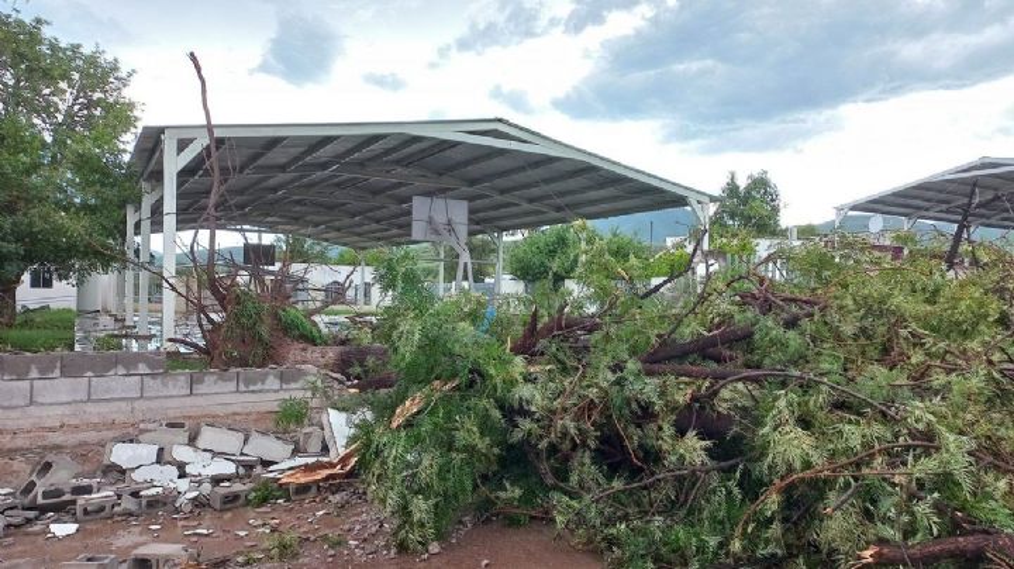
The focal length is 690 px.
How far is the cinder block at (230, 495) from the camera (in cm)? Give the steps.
Edges: (208, 498), (251, 492)
True size ≈ 31.3 cm
Size in pixels = √((251 − 208)² + (498 − 492)²) = 43 px
Distance from the camera = focal length × true size ÷ size in pixels = 690 × 31.3 ÷ 43 = 502.3 cm
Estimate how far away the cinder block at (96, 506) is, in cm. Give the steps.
Edges: (75, 510), (117, 501)
True size ≈ 30.2 cm
Size in pixels = √((117 − 75)² + (510 − 501)²) = 43 px
Distance from the camera = focal length × true size ÷ size in pixels = 690 × 30.2 ÷ 43 = 484.6 cm
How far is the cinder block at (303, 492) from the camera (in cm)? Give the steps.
Edges: (288, 492), (318, 490)
True size ≈ 21.8 cm
Size in pixels = √((318 − 288)² + (492 − 490)²) = 30 px
Distance from the camera = focal length × true size ÷ size in pixels = 690 × 21.8 ÷ 30 = 501.4 cm
